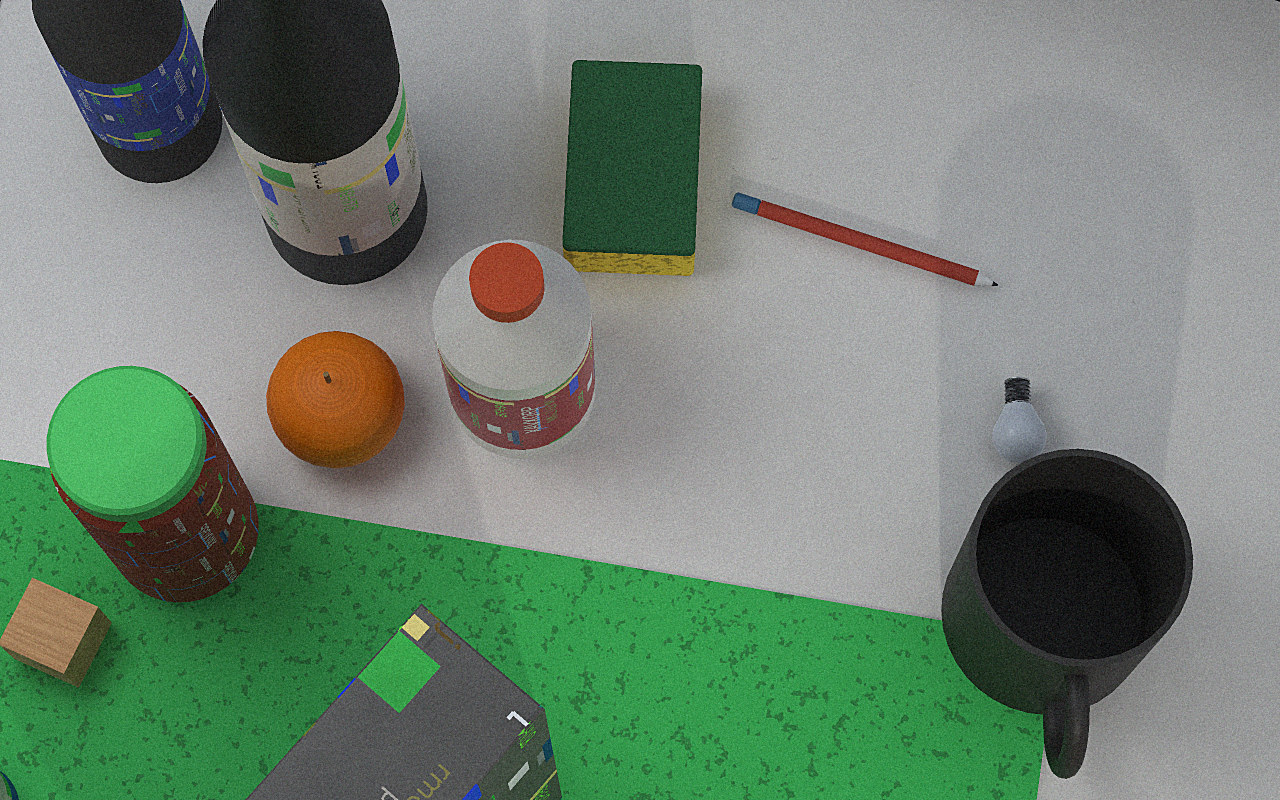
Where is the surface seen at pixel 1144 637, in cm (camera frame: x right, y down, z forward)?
(21.9, 10.3, 117.7)

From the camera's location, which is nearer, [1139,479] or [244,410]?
[1139,479]

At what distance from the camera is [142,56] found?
1.144 meters

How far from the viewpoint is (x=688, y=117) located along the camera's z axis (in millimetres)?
1241

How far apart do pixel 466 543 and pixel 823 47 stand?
29.3cm

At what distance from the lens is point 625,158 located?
48.63 inches

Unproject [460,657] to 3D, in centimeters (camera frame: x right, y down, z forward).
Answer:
(-6.5, 9.3, 98.3)

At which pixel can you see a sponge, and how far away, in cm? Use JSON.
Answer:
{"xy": [632, 167], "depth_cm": 123.4}

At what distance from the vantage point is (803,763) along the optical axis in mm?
1187

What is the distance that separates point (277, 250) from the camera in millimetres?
1256

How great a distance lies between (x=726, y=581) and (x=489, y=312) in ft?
0.635

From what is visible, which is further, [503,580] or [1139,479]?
[503,580]

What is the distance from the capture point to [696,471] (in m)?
1.227

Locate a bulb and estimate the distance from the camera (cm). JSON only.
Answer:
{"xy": [1018, 424], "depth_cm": 120.8}

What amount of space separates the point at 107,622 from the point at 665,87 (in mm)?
349

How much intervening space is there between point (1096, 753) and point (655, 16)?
403mm

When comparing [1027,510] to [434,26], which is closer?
[1027,510]

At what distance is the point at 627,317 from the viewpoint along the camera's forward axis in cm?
124.9

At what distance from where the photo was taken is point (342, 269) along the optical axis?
4.047ft
